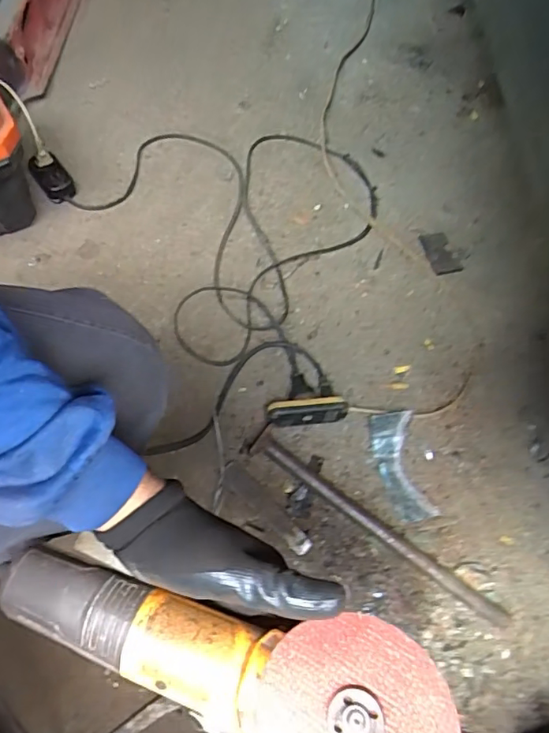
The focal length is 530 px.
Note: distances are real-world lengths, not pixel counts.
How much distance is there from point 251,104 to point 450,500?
826 millimetres

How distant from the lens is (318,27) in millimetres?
1240

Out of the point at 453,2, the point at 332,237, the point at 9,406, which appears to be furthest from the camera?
the point at 453,2

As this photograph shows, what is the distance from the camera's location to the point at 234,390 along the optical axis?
76.4 centimetres

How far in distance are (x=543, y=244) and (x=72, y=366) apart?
852mm

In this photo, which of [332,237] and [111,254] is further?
[332,237]

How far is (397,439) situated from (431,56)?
945 millimetres

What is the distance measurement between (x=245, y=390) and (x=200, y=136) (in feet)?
1.744

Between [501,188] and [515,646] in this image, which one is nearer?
[515,646]

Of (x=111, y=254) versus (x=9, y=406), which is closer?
(x=9, y=406)

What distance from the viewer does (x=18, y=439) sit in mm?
292

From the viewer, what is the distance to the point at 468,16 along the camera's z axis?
1.355 meters

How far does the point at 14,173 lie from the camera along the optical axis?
2.470 feet

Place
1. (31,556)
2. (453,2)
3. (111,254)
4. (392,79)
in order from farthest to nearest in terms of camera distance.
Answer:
(453,2) > (392,79) > (111,254) > (31,556)

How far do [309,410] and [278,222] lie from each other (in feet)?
1.231

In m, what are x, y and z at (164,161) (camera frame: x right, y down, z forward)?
(-0.204, -0.375, 0.969)

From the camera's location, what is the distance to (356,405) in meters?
0.791

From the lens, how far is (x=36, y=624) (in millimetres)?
333

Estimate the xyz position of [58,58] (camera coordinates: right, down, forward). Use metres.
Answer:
(-0.443, -0.627, 1.065)

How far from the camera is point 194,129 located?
40.66 inches

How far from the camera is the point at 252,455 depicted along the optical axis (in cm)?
71.9

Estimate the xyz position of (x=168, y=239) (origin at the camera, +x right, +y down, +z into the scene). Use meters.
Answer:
(-0.179, -0.211, 0.879)

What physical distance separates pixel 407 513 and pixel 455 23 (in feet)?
3.994
